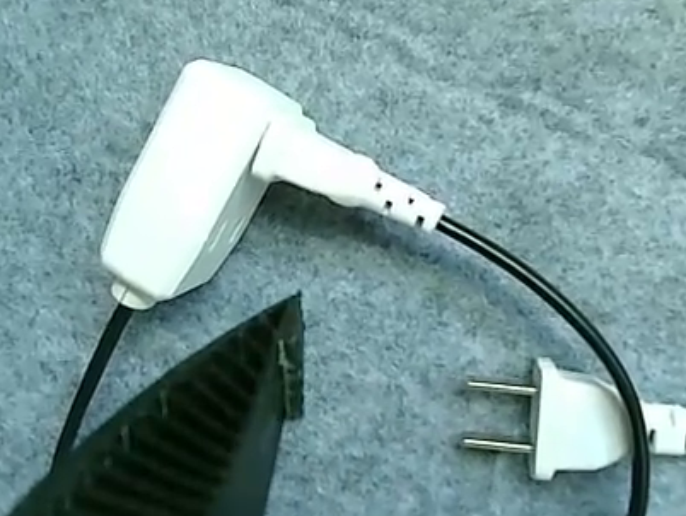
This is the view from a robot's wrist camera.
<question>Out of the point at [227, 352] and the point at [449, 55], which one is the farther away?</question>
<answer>The point at [449, 55]</answer>
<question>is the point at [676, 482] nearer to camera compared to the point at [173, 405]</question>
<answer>No</answer>
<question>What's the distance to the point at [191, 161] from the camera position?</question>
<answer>About 15 centimeters</answer>
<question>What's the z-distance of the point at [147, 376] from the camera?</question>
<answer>About 19 centimeters</answer>
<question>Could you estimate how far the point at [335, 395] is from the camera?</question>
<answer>About 18 centimeters</answer>
